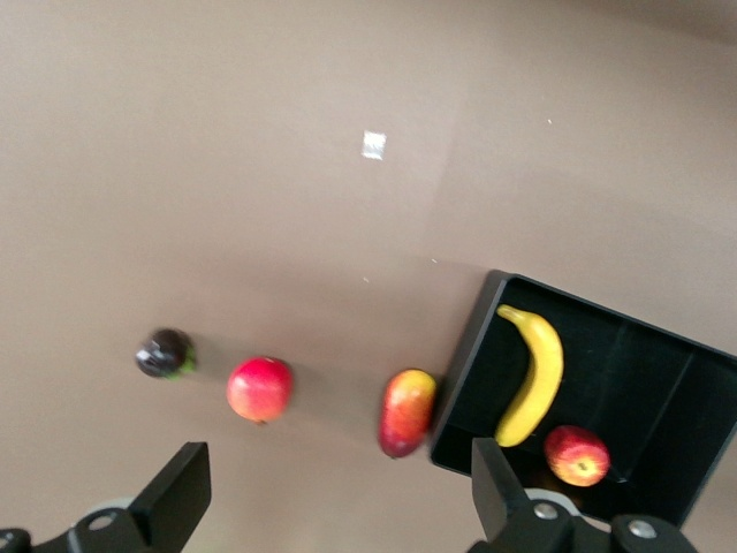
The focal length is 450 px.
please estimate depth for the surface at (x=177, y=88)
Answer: 21.1 inches
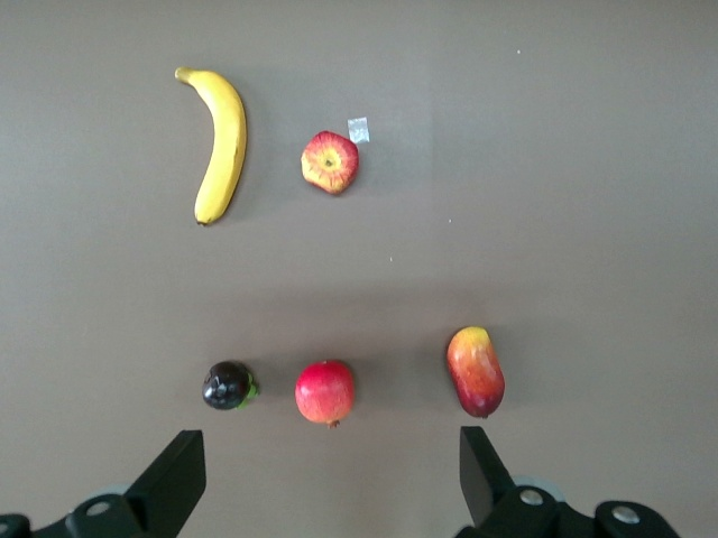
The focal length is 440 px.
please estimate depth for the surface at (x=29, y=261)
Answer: 23.1 inches
